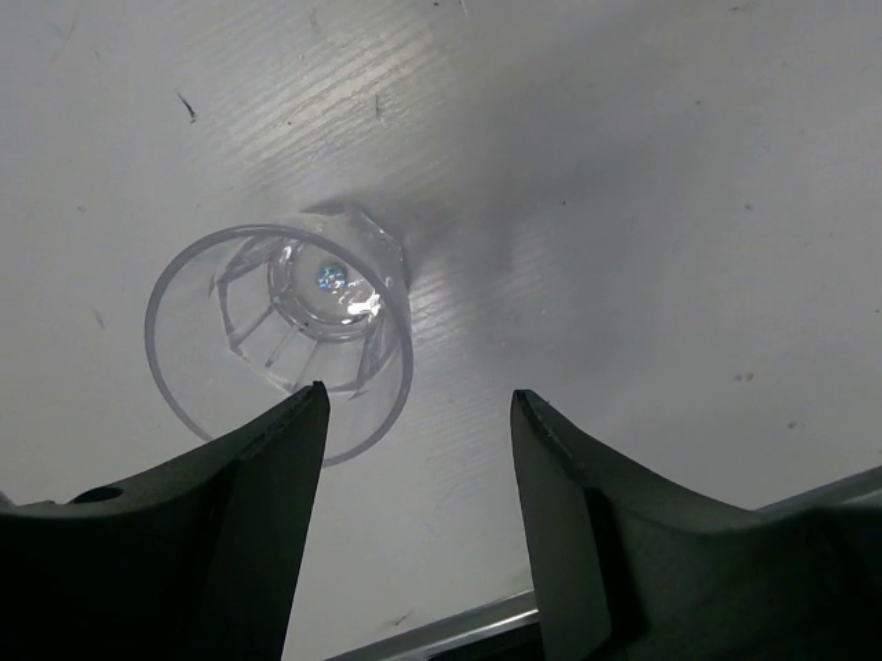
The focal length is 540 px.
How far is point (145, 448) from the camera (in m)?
0.297
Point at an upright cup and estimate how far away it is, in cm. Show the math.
Location: (277, 332)
Endpoints: (145, 347), (409, 331)
Size in pixels = √((409 - 145)² + (347 - 331)²) = 264 px
Physical size ≈ 13.5 cm
Distance from the camera = focal length · physical size / size in pixels = 540 · 13.5 / 264 = 27.6 cm
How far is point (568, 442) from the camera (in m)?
0.102
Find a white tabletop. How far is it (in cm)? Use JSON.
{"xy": [662, 207], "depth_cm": 23.6}
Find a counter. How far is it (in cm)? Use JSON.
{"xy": [620, 207], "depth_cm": 23.7}
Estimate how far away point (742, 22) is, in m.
0.208
